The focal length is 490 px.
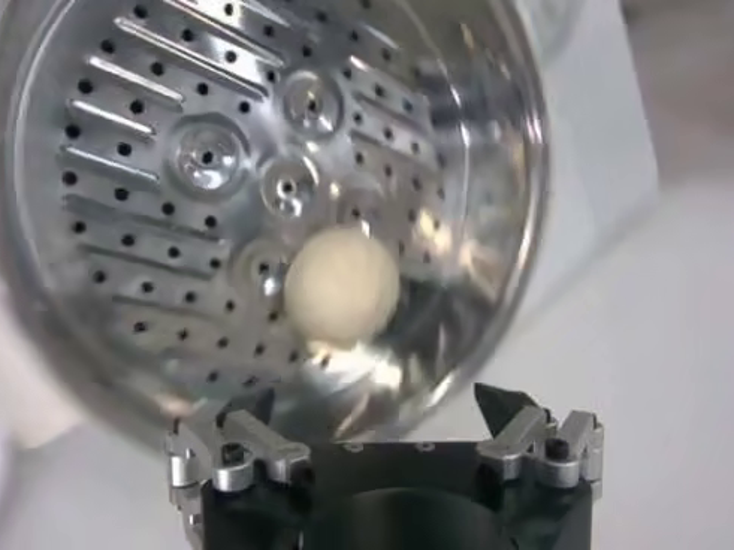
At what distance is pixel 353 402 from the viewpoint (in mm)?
317

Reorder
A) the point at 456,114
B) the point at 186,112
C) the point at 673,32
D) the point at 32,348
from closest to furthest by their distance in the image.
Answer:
the point at 32,348, the point at 186,112, the point at 456,114, the point at 673,32

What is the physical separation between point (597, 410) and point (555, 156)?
0.310 m

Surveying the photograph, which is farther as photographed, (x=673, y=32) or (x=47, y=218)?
(x=673, y=32)

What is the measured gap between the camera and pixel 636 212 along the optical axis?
719 mm

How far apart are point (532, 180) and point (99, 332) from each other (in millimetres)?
275

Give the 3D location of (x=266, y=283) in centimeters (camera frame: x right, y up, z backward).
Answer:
(-6.3, -0.5, -30.9)

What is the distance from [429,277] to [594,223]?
417mm

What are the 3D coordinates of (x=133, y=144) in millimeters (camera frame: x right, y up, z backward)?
(-123, 69, -257)

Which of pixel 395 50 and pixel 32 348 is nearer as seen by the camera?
pixel 32 348

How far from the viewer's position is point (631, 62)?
665mm

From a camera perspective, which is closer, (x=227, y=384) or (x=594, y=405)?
(x=227, y=384)

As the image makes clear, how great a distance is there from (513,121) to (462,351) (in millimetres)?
151

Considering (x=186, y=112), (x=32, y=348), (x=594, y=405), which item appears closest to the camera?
(x=32, y=348)

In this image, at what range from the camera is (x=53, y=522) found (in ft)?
1.325

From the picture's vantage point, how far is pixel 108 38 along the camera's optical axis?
0.242m

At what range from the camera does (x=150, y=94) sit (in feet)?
0.844

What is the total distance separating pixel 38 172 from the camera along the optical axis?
233 millimetres

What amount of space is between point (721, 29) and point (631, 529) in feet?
3.690

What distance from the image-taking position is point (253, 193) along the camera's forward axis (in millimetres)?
294

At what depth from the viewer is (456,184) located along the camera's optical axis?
362 mm

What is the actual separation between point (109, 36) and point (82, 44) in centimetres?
1.4

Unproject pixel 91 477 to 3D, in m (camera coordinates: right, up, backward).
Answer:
(-0.238, -0.175, -0.414)
